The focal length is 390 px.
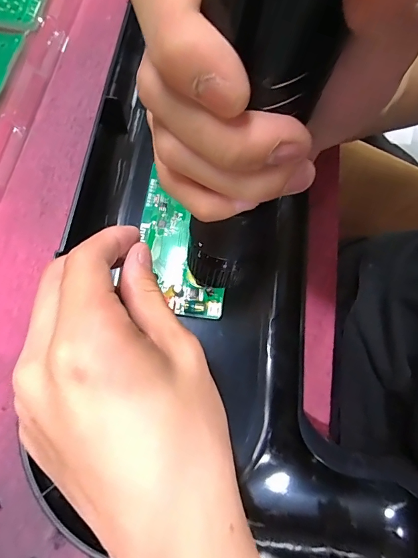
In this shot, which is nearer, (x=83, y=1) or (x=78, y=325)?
(x=78, y=325)

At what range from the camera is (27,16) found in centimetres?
30.4

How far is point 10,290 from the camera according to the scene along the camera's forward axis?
0.827ft

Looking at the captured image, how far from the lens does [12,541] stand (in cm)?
21.8

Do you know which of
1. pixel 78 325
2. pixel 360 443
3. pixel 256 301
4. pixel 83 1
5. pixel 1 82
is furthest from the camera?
pixel 360 443

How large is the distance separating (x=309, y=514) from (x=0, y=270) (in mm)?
230

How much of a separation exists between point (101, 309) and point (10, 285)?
0.152 meters

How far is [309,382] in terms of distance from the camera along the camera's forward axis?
24.3cm

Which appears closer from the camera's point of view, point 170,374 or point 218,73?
point 218,73

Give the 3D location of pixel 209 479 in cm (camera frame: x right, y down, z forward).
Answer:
(0.0, 6.6, 13.9)

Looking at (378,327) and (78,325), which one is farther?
(378,327)

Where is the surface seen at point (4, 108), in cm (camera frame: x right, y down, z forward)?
(-15.7, -13.0, 28.0)

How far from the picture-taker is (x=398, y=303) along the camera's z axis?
421 mm

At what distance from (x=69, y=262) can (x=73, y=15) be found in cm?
28.5

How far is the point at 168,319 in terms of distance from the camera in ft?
0.553

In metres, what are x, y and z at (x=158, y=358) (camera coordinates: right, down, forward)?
(-0.018, 0.028, 0.143)

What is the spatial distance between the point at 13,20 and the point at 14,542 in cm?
37.0

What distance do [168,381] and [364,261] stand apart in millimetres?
371

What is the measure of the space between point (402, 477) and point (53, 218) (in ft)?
0.838

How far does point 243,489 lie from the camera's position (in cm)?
21.6

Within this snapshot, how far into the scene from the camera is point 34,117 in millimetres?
283

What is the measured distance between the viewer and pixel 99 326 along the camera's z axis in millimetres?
129

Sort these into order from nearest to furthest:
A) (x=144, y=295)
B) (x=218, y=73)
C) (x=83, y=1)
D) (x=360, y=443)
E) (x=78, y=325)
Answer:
1. (x=218, y=73)
2. (x=78, y=325)
3. (x=144, y=295)
4. (x=83, y=1)
5. (x=360, y=443)
